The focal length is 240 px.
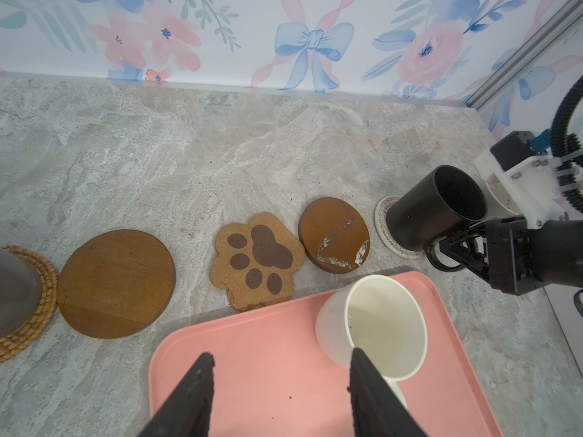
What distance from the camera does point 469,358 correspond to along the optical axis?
1.120ft

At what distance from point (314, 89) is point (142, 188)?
1.223 ft

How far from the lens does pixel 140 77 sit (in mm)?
385

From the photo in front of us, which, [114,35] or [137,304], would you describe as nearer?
[137,304]

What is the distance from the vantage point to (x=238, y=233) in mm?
308

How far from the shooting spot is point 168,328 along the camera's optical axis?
25.1 cm

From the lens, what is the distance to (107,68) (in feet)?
1.19

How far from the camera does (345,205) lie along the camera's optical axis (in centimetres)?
37.1

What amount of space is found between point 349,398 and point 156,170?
1.144 ft

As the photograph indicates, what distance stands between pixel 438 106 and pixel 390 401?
695 mm

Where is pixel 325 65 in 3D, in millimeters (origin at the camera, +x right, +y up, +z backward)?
(62, 268, -467)

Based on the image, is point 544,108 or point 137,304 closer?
point 137,304

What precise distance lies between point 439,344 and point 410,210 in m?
0.17

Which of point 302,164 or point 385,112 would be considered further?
point 385,112

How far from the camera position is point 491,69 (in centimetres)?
60.4

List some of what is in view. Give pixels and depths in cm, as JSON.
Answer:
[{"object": "brown round", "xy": [115, 281], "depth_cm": 24.4}, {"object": "rattan coaster", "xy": [45, 307], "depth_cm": 22.2}, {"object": "cream woven coaster", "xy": [384, 216], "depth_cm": 38.7}, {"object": "black cup", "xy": [433, 211], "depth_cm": 32.7}, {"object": "cream cup", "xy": [373, 325], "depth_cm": 27.4}, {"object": "paw", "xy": [257, 260], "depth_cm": 30.2}]

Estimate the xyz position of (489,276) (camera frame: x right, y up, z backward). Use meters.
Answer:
(0.207, -0.057, -0.268)

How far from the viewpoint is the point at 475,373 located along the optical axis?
336 mm
